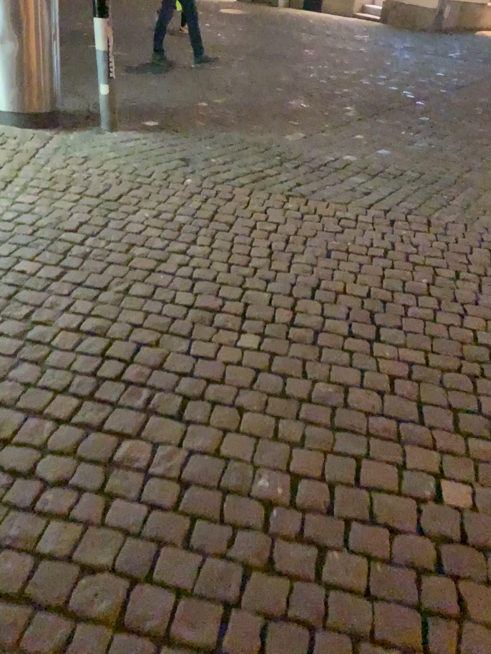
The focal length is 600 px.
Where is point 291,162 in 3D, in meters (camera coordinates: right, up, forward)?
(0.32, 1.14, 4.16)

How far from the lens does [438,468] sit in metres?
1.75

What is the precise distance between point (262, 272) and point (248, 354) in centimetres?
66

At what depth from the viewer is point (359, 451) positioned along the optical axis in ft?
5.85

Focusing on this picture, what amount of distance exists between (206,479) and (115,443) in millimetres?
294

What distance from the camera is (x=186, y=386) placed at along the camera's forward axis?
1.98 meters

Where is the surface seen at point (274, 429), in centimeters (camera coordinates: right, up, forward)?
(9, -31, 184)

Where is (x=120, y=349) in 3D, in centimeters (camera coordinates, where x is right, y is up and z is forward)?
(-44, -8, 210)

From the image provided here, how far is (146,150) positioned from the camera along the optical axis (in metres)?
4.05

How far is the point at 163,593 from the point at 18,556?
1.14 feet

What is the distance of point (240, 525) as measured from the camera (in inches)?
59.5

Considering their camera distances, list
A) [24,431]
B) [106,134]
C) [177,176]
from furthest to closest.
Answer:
1. [106,134]
2. [177,176]
3. [24,431]

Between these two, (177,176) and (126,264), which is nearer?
(126,264)

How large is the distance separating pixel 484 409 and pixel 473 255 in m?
1.27

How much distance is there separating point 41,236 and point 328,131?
290 cm

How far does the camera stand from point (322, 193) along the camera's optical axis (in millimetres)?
3692

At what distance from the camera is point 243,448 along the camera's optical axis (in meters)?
1.75

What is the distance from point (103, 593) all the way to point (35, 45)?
367cm

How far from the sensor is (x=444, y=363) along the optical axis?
2.21 meters

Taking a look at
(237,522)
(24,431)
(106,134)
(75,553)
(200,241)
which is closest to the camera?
(75,553)

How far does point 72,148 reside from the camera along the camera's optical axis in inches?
154

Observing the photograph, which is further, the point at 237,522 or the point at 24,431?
the point at 24,431

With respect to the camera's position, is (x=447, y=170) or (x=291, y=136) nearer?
(x=447, y=170)
